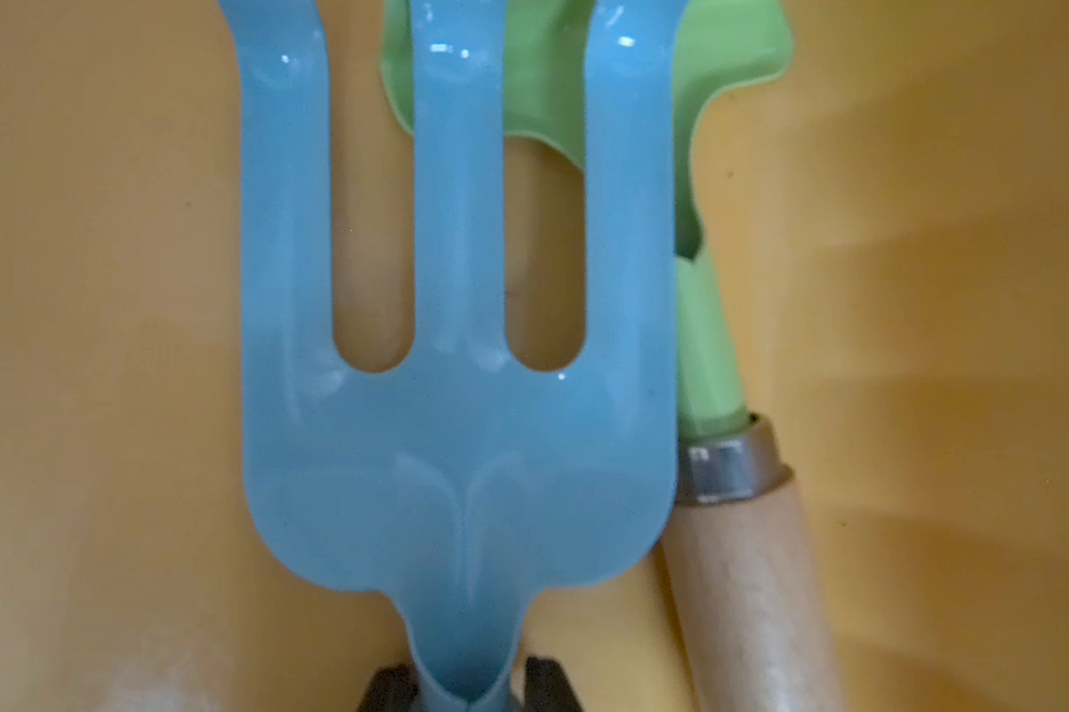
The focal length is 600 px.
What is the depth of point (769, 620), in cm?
8.8
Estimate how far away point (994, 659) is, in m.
0.08
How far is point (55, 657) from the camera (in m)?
0.09
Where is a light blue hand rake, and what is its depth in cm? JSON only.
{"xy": [461, 483], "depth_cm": 8.5}
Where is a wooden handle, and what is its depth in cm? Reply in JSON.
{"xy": [740, 556], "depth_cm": 8.8}
